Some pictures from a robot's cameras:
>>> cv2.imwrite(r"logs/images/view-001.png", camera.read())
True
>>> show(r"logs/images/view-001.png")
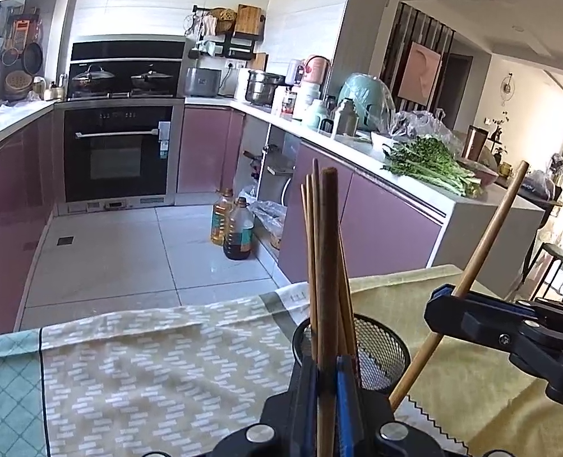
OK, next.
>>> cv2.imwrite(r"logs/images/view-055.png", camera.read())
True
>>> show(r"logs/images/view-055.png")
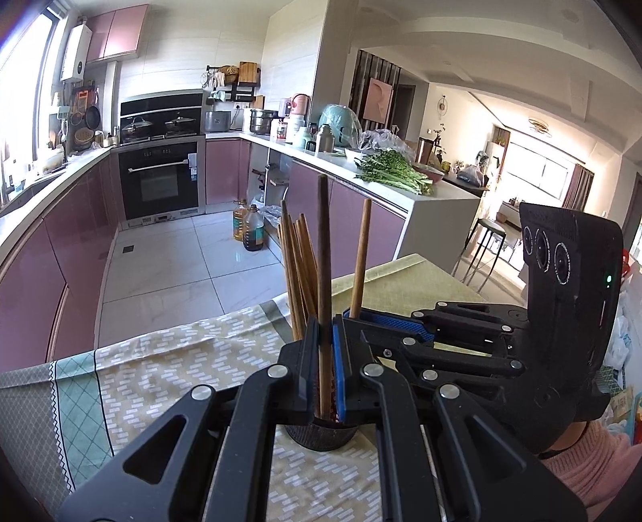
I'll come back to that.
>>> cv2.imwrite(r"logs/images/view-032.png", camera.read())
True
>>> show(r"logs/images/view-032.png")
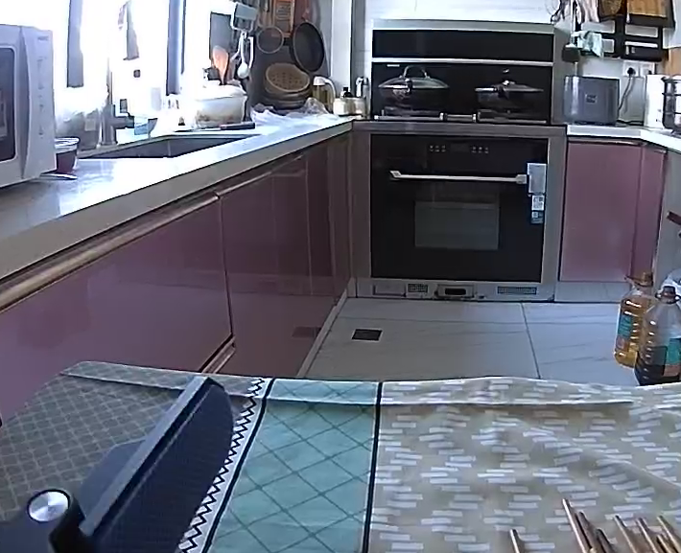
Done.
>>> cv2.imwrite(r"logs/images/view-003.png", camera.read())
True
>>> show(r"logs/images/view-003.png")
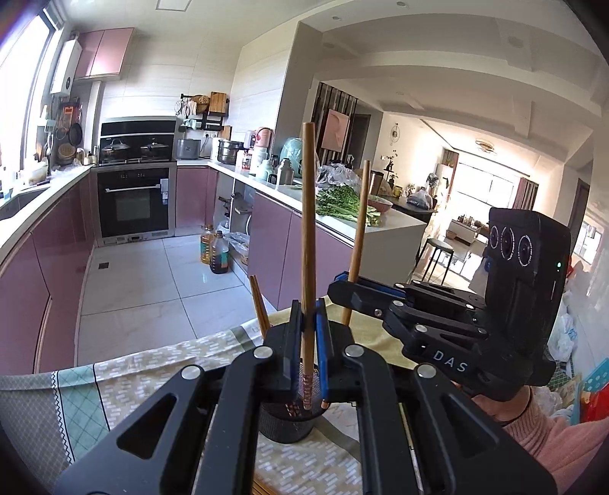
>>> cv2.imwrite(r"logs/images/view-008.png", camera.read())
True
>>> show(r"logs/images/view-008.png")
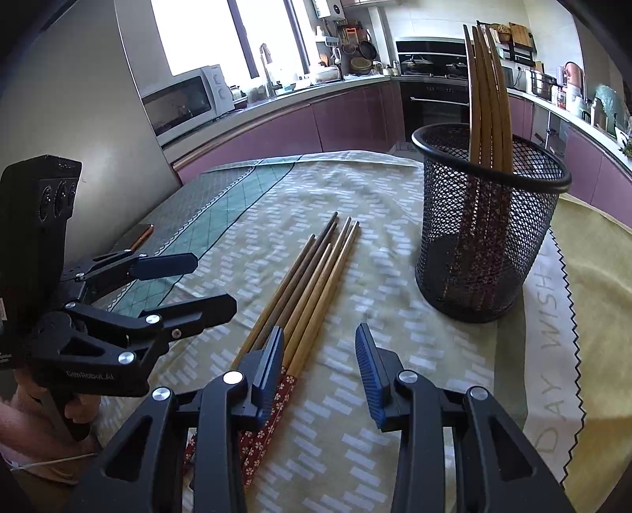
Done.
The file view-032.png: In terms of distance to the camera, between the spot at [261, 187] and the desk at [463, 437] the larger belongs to the spot at [261, 187].
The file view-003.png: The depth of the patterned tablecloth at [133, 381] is 23 centimeters.
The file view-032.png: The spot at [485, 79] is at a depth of 249 centimeters.
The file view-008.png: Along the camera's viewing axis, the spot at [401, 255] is 18 centimeters out.
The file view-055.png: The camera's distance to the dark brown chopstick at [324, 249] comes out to 12 centimeters.
